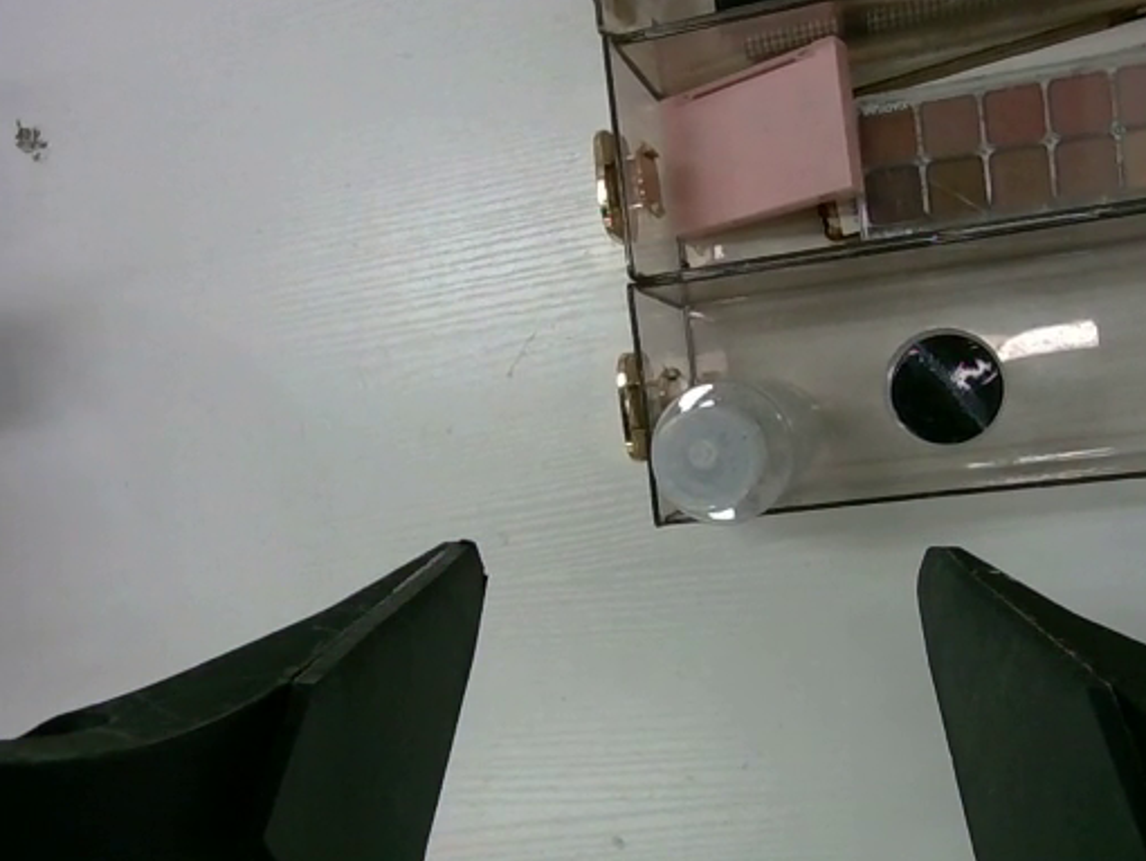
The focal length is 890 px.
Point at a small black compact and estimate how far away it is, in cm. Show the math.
Position in the image: (944, 376)
Endpoints: (888, 387), (1003, 387)
Apparent size = 1003 - 888 = 115 px
Real size ≈ 2.9 cm
Distance = focal length * real size / apparent size = 890 * 2.9 / 115 = 22.4 cm
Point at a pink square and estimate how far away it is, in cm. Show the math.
Position in the image: (760, 144)
Endpoints: (664, 164), (855, 114)
Apparent size = sqrt((855 - 664)^2 + (164 - 114)^2) = 197 px
Real size ≈ 7.2 cm
Distance = focal length * real size / apparent size = 890 * 7.2 / 197 = 32.5 cm
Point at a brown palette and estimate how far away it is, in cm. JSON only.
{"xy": [1095, 133], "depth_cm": 28.8}
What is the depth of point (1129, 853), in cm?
7.5
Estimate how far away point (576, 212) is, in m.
0.35
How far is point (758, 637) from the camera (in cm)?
34.2
